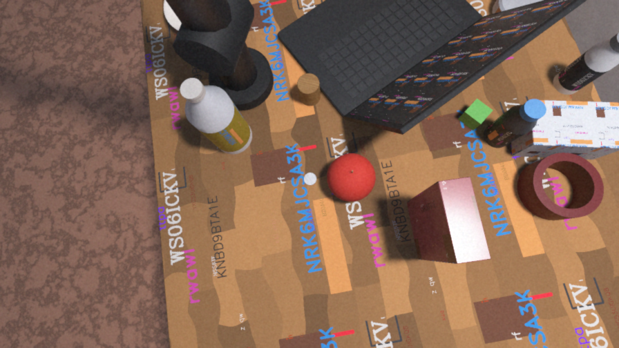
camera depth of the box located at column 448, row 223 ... 15.4 inches.
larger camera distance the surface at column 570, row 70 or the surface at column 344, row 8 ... The surface at column 344, row 8.
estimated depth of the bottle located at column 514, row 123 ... 19.9 inches.
